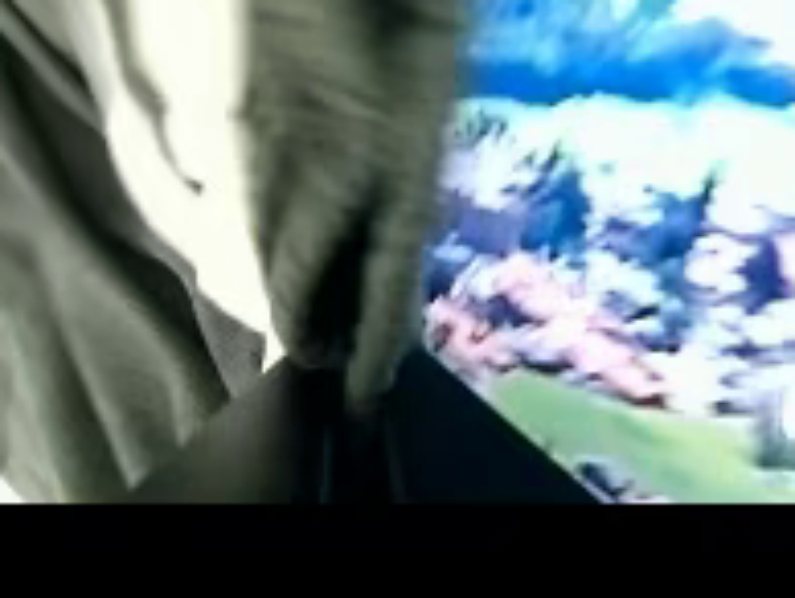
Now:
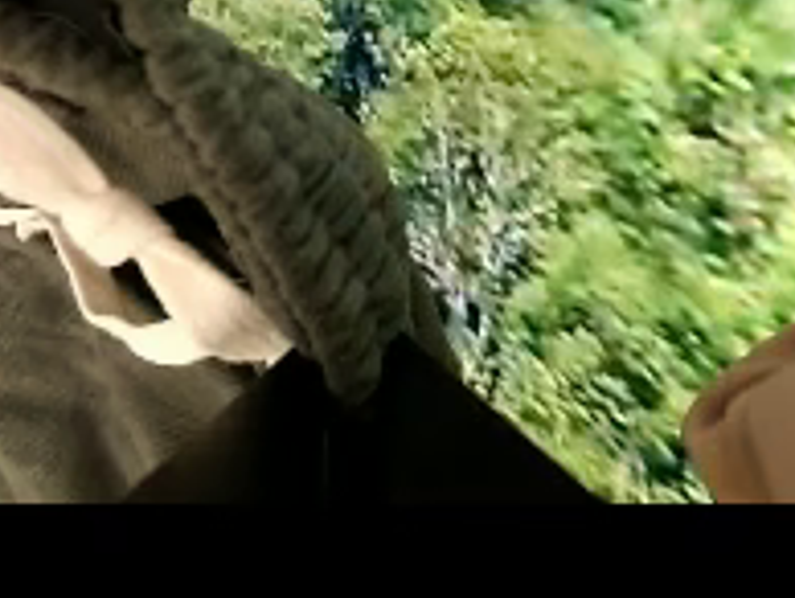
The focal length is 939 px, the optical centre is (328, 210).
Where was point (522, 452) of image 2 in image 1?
on the gripper
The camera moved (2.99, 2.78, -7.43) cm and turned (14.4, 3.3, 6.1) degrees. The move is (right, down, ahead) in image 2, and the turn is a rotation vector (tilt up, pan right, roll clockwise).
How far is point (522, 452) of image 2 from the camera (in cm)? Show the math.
Match in image 1: it moves with the camera, so can't triangulate
Depth by eye ≈ 11.4 cm
